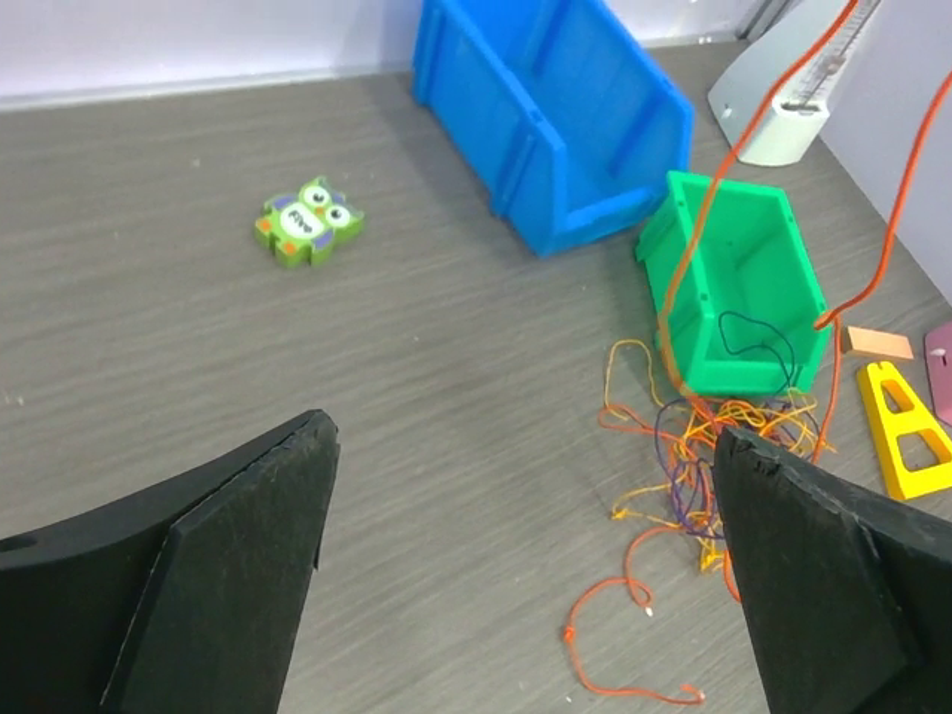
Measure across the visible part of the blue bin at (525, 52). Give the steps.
Real size ~ 17.6 cm
Edges: (464, 157), (634, 42)
Size in the image = sqrt((634 - 464)**2 + (157 - 42)**2) = 205 px
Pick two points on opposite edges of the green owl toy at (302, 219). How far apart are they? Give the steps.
Real size ~ 5.7 cm
Edges: (279, 196), (332, 249)
Size in the image = sqrt((332 - 279)**2 + (249 - 196)**2) = 75 px
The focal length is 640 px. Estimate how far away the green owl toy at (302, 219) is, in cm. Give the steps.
Depth = focal length * real size / size in the image = 640 * 5.7 / 75 = 48.6 cm
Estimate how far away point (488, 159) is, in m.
0.542
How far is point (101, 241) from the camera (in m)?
0.434
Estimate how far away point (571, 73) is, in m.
0.609
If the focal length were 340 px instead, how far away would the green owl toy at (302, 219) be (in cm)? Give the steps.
Depth = focal length * real size / size in the image = 340 * 5.7 / 75 = 25.8 cm
